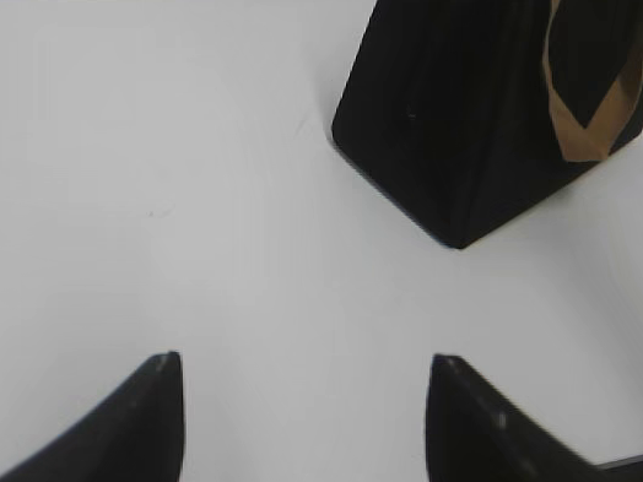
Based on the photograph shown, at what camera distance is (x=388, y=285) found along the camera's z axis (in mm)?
400

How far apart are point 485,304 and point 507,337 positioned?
26 mm

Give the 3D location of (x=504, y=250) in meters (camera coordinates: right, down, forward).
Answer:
(0.129, 0.007, 0.433)

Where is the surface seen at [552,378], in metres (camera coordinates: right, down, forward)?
(0.138, 0.082, 0.369)

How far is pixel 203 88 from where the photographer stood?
0.518 m

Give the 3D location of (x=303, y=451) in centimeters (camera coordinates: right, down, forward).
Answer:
(-1.0, 11.3, 32.3)

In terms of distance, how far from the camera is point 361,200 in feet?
1.477

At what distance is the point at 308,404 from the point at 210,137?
0.775ft

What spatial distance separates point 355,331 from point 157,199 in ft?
0.559

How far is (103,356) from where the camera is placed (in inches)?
13.38

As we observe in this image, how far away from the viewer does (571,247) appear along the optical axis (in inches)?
17.45

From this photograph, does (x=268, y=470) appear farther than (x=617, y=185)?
No

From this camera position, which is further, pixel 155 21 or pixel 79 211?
pixel 155 21

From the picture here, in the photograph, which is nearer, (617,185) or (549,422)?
(549,422)

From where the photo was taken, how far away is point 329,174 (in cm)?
46.5

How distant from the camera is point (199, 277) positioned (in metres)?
0.384

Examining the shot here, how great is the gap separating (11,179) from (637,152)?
1.631 feet

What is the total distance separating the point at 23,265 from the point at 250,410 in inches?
6.78

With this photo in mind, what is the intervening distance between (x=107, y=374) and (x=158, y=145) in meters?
0.198

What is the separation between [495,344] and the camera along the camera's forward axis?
37.9cm

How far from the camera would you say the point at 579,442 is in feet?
1.128
